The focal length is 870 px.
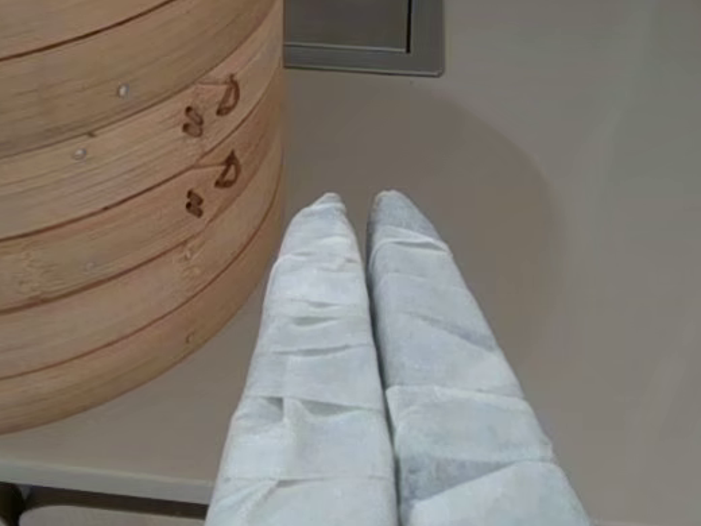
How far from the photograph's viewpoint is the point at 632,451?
0.908 feet

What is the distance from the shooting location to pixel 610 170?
0.358 metres

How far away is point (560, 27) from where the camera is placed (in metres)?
0.420

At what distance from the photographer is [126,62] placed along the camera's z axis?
19.8cm

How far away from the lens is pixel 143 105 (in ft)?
0.687

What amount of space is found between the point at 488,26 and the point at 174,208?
9.39 inches

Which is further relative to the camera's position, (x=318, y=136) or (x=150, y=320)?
(x=318, y=136)

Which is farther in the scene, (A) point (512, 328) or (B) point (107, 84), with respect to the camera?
(A) point (512, 328)

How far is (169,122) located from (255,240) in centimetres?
7.1

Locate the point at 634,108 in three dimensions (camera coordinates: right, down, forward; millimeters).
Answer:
(122, -67, 383)

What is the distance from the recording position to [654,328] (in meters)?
0.306

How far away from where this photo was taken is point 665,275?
0.322 meters

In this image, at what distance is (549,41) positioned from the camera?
1.352ft

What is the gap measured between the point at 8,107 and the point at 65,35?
0.068 feet

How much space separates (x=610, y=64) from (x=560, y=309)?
0.147 meters

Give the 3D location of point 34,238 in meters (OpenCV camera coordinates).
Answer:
(-0.080, -0.006, 0.214)

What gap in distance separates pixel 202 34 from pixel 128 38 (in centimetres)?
2.3

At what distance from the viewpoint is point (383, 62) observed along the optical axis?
15.89 inches

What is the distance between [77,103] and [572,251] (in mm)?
200

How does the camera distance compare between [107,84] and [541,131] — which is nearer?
[107,84]

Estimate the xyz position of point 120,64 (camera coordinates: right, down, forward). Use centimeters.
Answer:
(-5.4, -4.6, 19.7)
